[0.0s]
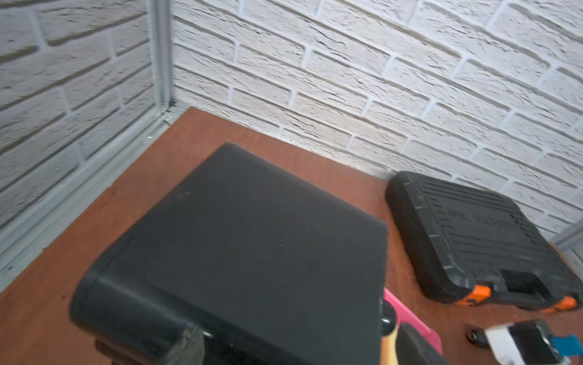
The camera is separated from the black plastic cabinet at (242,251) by 0.155 m.
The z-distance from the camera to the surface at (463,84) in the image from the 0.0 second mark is 0.511 m.
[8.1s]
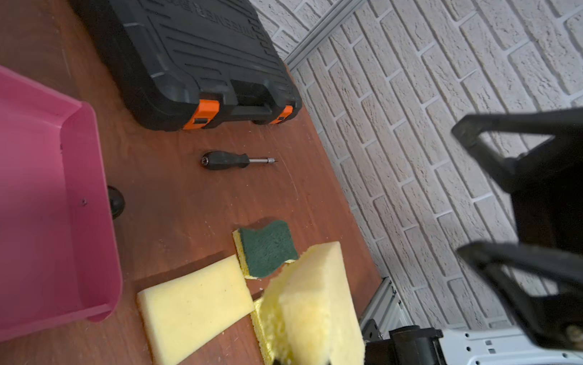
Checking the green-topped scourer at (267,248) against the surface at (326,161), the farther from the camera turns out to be the surface at (326,161).
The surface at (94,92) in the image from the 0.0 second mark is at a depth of 0.431 m.
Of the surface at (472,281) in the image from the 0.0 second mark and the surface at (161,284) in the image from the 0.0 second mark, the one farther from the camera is the surface at (472,281) in the image from the 0.0 second mark.
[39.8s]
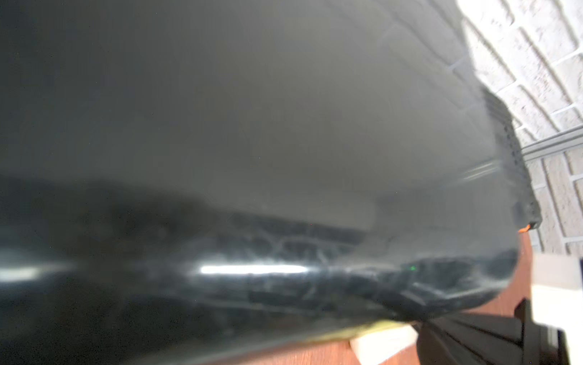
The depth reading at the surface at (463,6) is 0.397 m.
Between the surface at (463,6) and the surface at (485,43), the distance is 0.097 m.
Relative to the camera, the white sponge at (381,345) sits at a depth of 0.265 m.
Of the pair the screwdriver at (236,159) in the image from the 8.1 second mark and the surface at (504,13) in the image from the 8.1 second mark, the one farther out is the surface at (504,13) in the image from the 8.1 second mark.
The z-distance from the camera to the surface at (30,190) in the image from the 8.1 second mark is 0.205 m.
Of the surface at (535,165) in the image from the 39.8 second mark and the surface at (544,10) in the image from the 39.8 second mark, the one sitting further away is the surface at (535,165) in the image from the 39.8 second mark.
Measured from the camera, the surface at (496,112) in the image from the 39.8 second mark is 0.463 m away.
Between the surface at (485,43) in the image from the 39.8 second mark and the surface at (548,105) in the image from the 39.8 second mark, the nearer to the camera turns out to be the surface at (485,43) in the image from the 39.8 second mark.
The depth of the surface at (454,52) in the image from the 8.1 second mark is 0.587 m.
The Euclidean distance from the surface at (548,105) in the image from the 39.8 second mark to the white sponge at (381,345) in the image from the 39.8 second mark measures 0.667 m.
